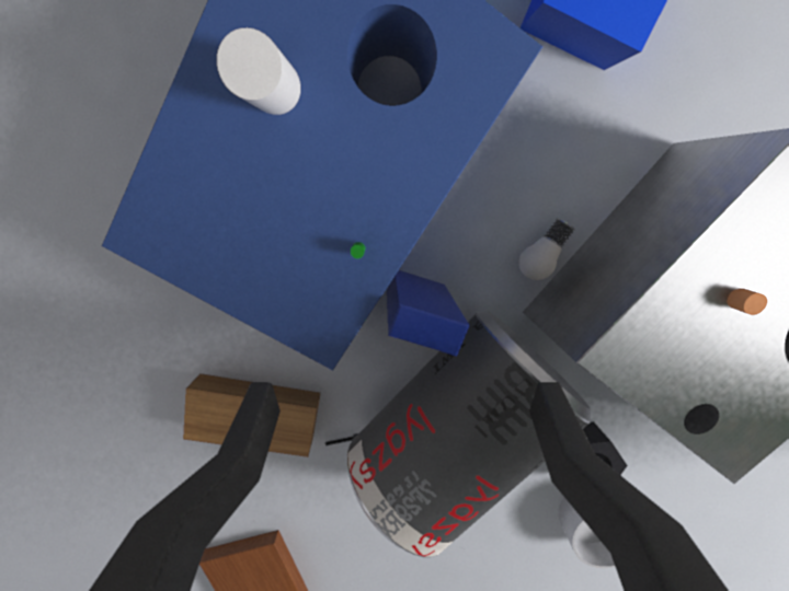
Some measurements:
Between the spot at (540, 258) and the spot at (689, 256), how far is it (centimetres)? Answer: 6.3 cm
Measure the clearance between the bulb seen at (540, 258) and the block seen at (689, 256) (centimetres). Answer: 0.8 cm
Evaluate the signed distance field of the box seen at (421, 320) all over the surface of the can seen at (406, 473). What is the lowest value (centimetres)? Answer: 0.8 cm
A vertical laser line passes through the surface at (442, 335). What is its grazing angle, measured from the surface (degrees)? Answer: 90 deg
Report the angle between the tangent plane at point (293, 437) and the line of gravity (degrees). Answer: 90 deg
